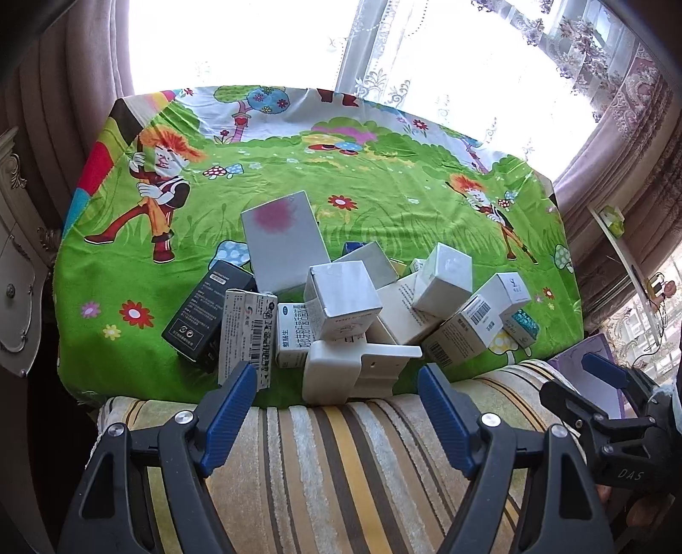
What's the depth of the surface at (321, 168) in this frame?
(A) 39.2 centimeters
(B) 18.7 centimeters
(A)
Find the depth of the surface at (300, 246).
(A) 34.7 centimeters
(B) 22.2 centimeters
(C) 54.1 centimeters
(B)
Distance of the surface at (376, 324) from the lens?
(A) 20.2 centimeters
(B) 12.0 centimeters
(A)
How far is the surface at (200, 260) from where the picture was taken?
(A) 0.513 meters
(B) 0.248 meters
(B)
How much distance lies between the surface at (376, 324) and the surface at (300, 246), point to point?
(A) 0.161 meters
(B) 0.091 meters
(B)
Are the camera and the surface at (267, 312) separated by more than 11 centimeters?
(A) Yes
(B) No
(A)
